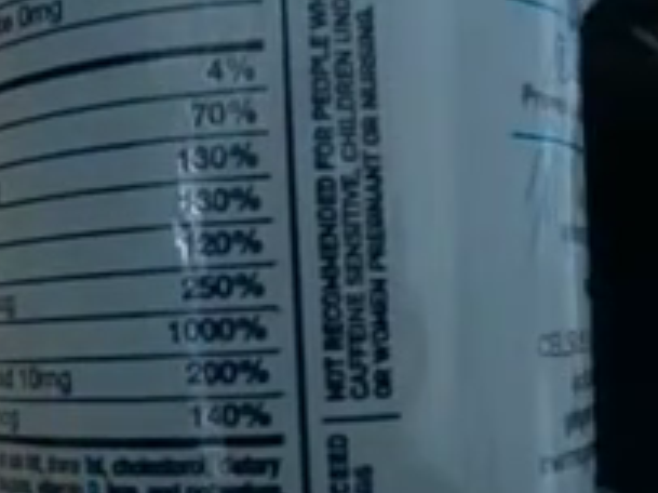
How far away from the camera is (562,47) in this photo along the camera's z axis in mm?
86

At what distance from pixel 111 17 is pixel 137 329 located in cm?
2.2

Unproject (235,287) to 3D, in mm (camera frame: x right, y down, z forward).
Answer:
(-7, 3, 72)

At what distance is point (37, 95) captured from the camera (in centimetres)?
7.6

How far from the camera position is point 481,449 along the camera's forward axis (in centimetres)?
7.5

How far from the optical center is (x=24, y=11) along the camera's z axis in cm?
7.7

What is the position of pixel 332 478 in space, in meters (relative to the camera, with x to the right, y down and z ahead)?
(0.000, 0.016, 0.071)

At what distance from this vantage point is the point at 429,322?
74 mm

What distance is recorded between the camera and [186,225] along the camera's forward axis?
2.83 inches

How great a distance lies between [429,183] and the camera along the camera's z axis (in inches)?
2.95

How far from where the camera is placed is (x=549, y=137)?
0.270ft

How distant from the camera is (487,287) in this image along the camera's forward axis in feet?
0.25

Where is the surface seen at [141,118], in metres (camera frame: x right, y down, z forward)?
(-0.013, -0.009, 0.073)

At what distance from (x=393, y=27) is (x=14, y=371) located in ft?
0.12

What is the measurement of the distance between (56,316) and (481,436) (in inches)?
1.24

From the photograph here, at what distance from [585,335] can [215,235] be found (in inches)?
1.27

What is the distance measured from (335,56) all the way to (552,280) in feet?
0.08
